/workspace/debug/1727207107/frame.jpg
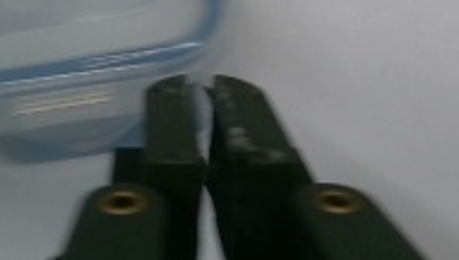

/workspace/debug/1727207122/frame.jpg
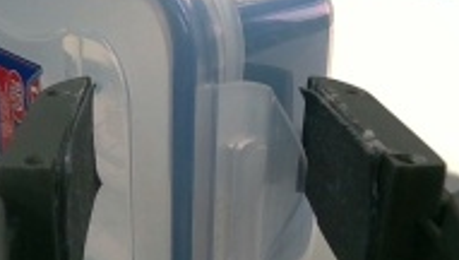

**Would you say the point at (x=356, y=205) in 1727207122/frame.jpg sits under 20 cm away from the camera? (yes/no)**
Yes

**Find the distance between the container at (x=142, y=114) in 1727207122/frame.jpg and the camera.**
About 9.8 cm

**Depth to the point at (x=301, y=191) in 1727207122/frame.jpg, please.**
About 12.1 cm

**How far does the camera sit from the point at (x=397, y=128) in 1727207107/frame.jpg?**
About 16.9 cm

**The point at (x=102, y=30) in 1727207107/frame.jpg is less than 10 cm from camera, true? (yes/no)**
No

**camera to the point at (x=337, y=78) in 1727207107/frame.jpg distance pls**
About 18.2 cm

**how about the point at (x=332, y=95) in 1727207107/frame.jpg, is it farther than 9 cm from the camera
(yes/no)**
Yes

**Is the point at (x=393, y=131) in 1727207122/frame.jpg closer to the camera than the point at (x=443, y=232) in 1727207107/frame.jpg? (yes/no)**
Yes

